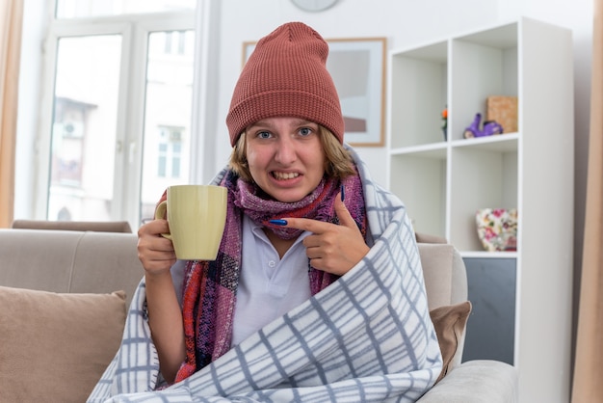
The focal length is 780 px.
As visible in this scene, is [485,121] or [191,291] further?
[485,121]

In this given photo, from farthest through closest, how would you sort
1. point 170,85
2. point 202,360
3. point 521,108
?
point 170,85
point 521,108
point 202,360

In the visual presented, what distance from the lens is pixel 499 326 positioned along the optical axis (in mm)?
2953

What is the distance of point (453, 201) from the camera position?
127 inches

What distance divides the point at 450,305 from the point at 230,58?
9.48 ft

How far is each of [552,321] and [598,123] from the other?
0.79m

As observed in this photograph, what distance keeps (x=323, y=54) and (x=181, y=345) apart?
64cm

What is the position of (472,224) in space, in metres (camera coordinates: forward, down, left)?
(3.28, 0.10, -0.72)

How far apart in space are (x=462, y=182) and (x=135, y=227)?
2.21 meters

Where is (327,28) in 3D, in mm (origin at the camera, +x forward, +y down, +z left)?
(4094, -912, -135)

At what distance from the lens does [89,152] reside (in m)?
4.77

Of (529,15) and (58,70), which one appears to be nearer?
(529,15)

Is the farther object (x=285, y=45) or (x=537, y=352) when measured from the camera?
(x=537, y=352)

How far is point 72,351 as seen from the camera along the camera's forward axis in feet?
5.56

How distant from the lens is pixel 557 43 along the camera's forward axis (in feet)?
10.2

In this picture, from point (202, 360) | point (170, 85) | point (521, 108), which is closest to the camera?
point (202, 360)

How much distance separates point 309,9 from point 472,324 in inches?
77.8

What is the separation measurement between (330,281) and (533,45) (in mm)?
2016

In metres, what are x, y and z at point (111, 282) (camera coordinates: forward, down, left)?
(1.94, 0.20, 0.48)

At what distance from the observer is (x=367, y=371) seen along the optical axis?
1343 millimetres

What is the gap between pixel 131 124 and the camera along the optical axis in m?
4.65

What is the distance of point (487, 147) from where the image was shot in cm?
328

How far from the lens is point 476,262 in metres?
3.07
